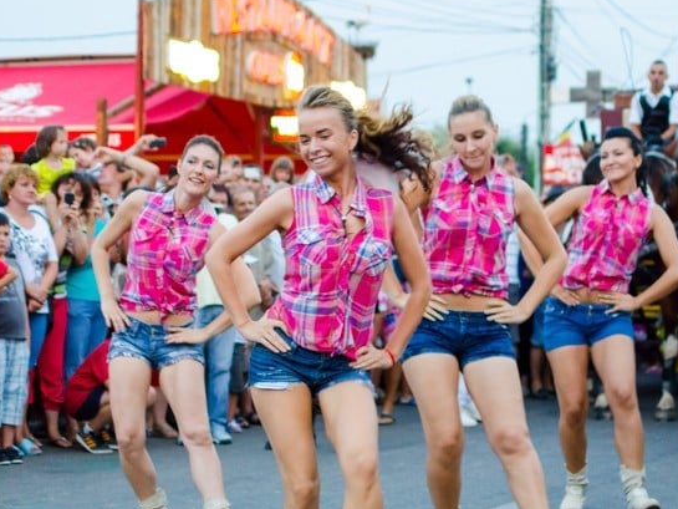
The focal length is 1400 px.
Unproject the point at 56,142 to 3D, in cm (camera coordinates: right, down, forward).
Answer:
(-248, -98, 1239)

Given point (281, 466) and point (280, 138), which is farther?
point (280, 138)

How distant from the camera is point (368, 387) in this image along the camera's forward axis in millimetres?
5198

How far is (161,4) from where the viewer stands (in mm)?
22566

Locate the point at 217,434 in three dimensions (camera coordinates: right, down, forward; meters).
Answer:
(-1.03, 1.52, 11.76)

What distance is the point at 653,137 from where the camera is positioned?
14742mm

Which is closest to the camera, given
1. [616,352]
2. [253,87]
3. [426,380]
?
[426,380]

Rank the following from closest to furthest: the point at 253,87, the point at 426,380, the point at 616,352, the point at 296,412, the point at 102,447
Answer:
the point at 296,412
the point at 426,380
the point at 616,352
the point at 102,447
the point at 253,87

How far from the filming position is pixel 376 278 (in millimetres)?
5179

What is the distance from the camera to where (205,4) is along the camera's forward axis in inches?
940

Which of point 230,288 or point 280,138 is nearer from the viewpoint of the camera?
point 230,288

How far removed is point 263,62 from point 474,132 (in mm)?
20258

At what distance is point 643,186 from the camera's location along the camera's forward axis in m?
9.13

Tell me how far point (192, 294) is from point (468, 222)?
150 centimetres

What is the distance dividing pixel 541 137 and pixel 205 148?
2337 centimetres

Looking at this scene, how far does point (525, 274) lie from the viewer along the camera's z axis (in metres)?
15.3

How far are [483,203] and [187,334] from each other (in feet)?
5.15

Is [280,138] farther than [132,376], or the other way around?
[280,138]

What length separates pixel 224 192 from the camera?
1308 centimetres

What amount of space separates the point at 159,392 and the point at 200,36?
1335 cm

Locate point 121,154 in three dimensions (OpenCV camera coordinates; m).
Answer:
(-1.83, -0.83, 11.82)

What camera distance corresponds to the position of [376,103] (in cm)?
568

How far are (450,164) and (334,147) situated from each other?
1579 millimetres
